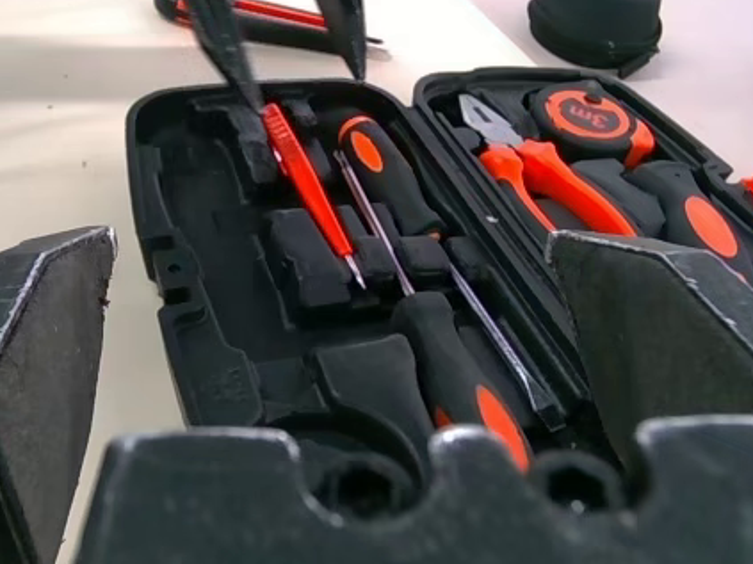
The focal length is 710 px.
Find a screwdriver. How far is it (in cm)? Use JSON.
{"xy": [460, 394], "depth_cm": 23.2}
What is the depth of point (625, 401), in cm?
8.2
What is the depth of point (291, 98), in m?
0.355
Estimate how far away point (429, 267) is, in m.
0.277
